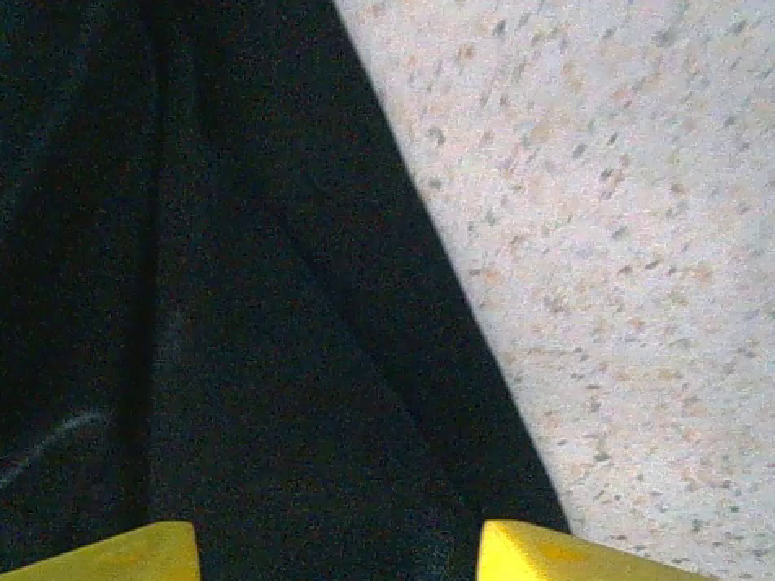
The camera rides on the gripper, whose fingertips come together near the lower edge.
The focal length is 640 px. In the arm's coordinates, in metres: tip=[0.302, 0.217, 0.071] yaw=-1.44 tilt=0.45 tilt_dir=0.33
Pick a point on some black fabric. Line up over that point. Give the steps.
Black fabric: at (121, 205)
Going straight down, the gripper lands at: (359, 462)
Error right in the image ≈ -0.057 m
Error up in the image ≈ 0.061 m
Image right, in the arm's axes = (cos(yaw), sin(yaw)) = (cos(-1.44), sin(-1.44)) = (0.130, -0.991)
Image up, in the arm's axes = (-sin(yaw), cos(yaw)) = (0.991, 0.130)
Move = error right · image right + error up · image up = -0.057 · (0.130, -0.991) + 0.061 · (0.991, 0.130) = (0.053, 0.064) m
Target = tip + move = (0.302, 0.217) + (0.053, 0.064) = (0.355, 0.281) m
Distance to move = √(0.053² + 0.064²) = 0.083 m
Lined up before the move (within 0.02 m)? 0.083 ≥ 0.02, so no
